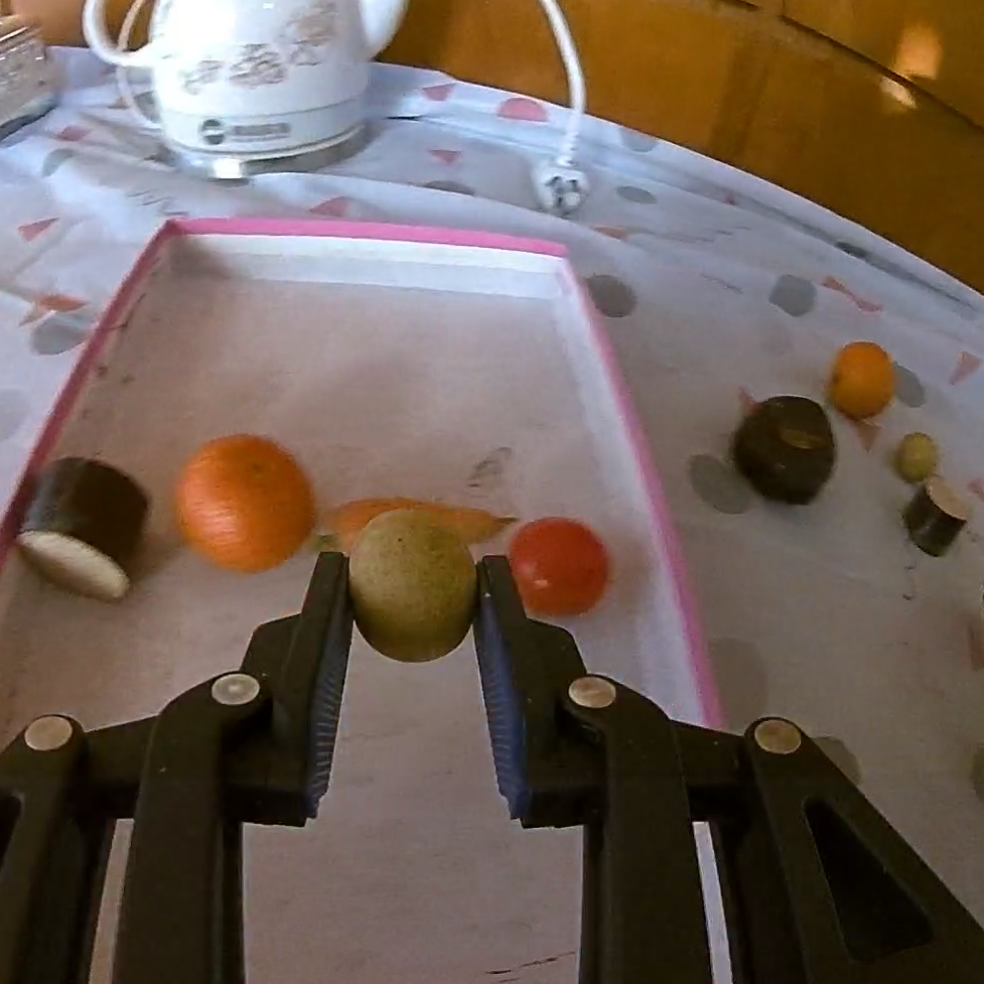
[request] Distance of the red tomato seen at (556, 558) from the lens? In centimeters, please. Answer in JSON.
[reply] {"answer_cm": 16.4}
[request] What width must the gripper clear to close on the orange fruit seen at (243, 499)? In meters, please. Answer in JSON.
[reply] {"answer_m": 0.037}
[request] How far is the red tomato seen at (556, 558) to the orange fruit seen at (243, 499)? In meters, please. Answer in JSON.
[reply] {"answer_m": 0.086}
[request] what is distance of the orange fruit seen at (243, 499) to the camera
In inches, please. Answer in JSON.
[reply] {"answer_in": 6.1}
